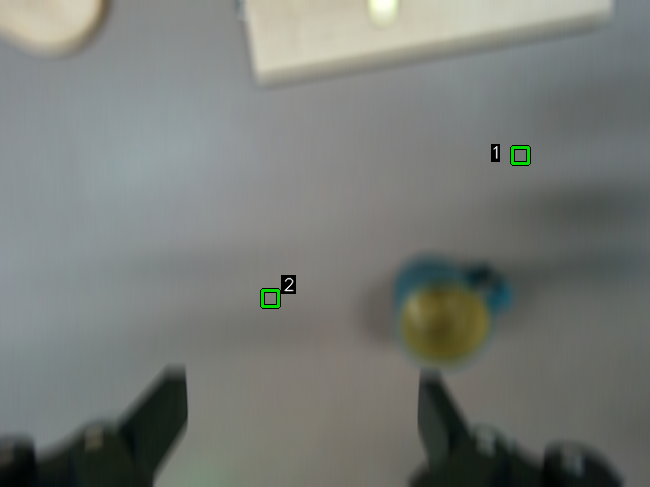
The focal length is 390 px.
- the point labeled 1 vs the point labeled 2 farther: The point labeled 2
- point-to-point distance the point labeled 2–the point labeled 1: 12.1 in
